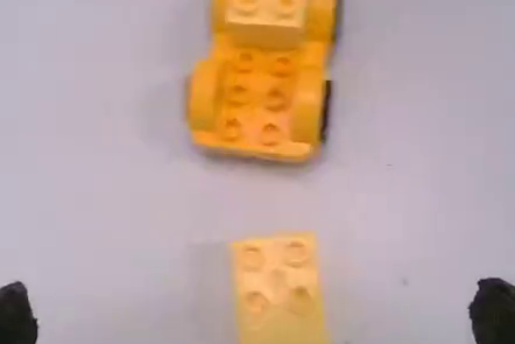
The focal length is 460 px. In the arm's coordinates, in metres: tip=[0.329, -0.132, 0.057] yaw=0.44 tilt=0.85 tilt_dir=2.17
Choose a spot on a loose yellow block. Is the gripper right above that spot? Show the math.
Loose yellow block: pixel (283, 335)
Going straight down, the gripper lands at: (291, 312)
Error right in the image ~ -0.003 m
Error up in the image ~ -0.008 m
Image right, in the arm's axes = (cos(yaw), sin(yaw)) = (cos(0.44), sin(0.44)) = (0.905, 0.426)
Image up, in the arm's axes = (-sin(yaw), cos(yaw)) = (-0.426, 0.905)
Move = error right * image right + error up * image up = -0.003 * (0.905, 0.426) + (-0.008) * (-0.426, 0.905) = (0.001, -0.009) m
Goal = tip + move = (0.329, -0.132) + (0.001, -0.009) = (0.330, -0.141) m
Length of the move = sqrt(0.001**2 + (-0.009)**2) = 0.009 m
Lined up (within 0.02 m)? 0.009 < 0.02, so yes
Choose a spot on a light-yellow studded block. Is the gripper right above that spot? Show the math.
Light-yellow studded block: pixel (268, 27)
Going straight down, the gripper lands at: (291, 312)
Error right in the image ~ -0.003 m
Error up in the image ~ 0.107 m
Image right, in the arm's axes = (cos(yaw), sin(yaw)) = (cos(0.44), sin(0.44)) = (0.905, 0.426)
Image up, in the arm's axes = (-sin(yaw), cos(yaw)) = (-0.426, 0.905)
Move = error right * image right + error up * image up = -0.003 * (0.905, 0.426) + 0.107 * (-0.426, 0.905) = (-0.048, 0.096) m
Goal = tip + move = (0.329, -0.132) + (-0.048, 0.096) = (0.281, -0.036) m
Length of the move = sqrt((-0.048)**2 + 0.096**2) = 0.107 m
Lined up (within 0.02 m)? 0.107 >= 0.02, so no
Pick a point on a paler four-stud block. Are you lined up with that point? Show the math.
Paler four-stud block: pixel (269, 2)
Going straight down, the gripper lands at: (291, 312)
Error right in the image ~ -0.002 m
Error up in the image ~ 0.118 m
Image right, in the arm's axes = (cos(yaw), sin(yaw)) = (cos(0.44), sin(0.44)) = (0.905, 0.426)
Image up, in the arm's axes = (-sin(yaw), cos(yaw)) = (-0.426, 0.905)
Move = error right * image right + error up * image up = -0.002 * (0.905, 0.426) + 0.118 * (-0.426, 0.905) = (-0.052, 0.106) m
Goal = tip + move = (0.329, -0.132) + (-0.052, 0.106) = (0.277, -0.026) m
Length of the move = sqrt((-0.052)**2 + 0.106**2) = 0.118 m
Lined up (within 0.02 m)? 0.118 >= 0.02, so no
